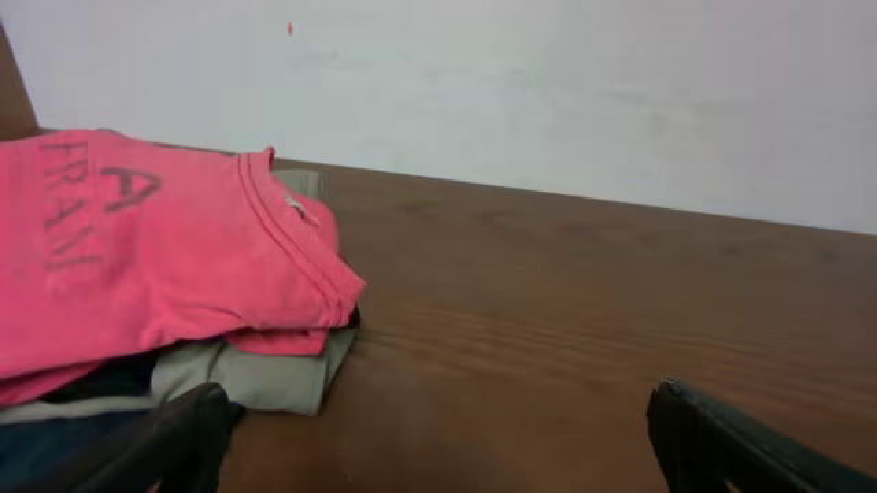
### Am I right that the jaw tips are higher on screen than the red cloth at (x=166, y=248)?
Nope

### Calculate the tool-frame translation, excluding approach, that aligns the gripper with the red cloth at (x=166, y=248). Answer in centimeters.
left 14.9, down 3.4

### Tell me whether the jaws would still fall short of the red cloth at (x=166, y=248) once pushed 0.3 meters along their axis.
Nope

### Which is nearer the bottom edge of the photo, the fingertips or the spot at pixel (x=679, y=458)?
The spot at pixel (x=679, y=458)

